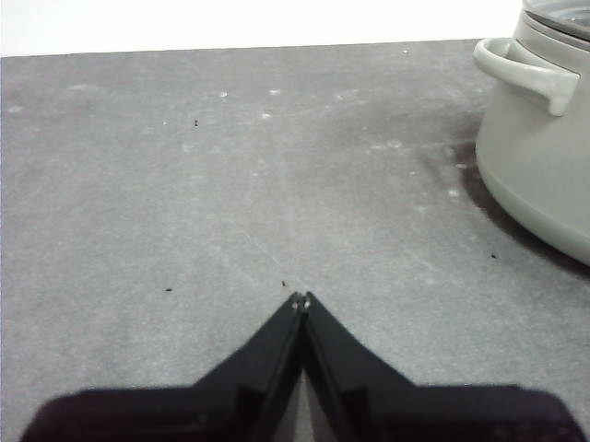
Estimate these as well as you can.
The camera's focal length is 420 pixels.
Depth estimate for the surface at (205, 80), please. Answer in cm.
About 56.3 centimeters.

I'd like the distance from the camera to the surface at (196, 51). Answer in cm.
About 66.9 centimeters.

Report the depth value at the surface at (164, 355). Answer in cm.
About 22.7 centimeters.

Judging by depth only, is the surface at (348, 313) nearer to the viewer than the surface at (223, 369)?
Nope.

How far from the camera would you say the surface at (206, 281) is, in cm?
About 27.0 centimeters.

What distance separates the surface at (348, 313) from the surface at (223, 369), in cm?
About 17.3 centimeters.

